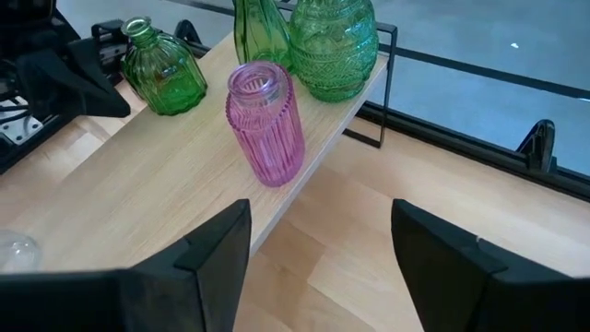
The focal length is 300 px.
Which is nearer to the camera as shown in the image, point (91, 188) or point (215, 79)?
point (91, 188)

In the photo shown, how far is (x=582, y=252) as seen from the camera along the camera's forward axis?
302 mm

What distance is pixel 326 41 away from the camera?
0.731 ft

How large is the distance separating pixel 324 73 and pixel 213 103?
0.403 feet

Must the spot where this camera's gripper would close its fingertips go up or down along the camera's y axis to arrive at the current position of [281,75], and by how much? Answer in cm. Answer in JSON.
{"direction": "up", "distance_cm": 7.6}

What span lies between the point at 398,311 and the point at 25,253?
33.7cm

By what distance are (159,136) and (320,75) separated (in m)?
0.164

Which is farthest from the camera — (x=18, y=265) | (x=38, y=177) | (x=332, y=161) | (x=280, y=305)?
(x=38, y=177)

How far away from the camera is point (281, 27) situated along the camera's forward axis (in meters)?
0.267

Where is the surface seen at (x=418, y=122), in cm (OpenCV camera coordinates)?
(17.0, -5.6, 40.6)

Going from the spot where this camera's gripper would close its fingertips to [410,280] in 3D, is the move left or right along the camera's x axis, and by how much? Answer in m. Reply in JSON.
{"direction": "right", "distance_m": 0.024}

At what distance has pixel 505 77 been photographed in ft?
5.067

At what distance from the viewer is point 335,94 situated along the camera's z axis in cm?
26.3

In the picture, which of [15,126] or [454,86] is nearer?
[15,126]

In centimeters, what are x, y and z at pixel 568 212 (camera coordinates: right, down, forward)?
(30.3, 5.4, 32.6)

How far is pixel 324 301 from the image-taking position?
1.039 feet

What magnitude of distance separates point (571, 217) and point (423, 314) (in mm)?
359

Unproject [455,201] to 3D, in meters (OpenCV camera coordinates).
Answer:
(0.193, 0.045, 0.353)

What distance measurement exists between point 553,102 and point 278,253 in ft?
5.511

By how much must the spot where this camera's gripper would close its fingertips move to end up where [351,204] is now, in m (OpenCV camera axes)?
(0.062, 0.033, 0.265)

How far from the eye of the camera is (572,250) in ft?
1.000

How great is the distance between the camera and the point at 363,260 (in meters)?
0.334

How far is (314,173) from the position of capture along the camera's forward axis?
0.408m

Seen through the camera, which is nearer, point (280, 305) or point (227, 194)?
point (227, 194)

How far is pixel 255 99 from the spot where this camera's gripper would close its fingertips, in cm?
10.1

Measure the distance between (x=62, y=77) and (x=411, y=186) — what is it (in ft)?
1.250

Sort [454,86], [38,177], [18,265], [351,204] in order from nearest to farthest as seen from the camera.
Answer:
[18,265], [351,204], [38,177], [454,86]
